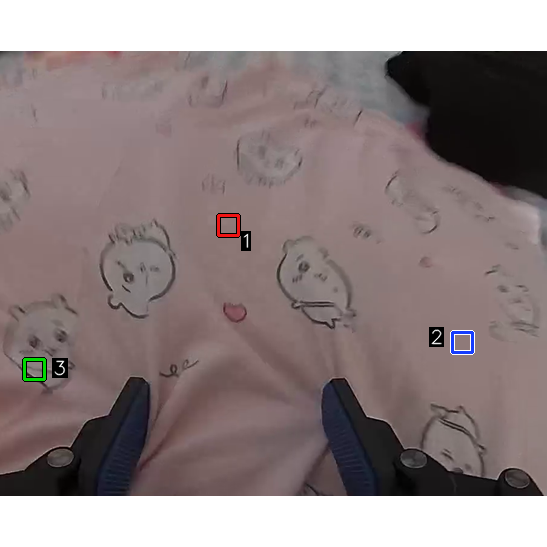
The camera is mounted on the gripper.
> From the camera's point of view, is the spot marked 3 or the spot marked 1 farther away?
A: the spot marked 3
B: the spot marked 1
B
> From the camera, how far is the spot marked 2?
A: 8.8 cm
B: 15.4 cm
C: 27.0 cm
B
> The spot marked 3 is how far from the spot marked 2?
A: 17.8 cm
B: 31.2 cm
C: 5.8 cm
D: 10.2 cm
A
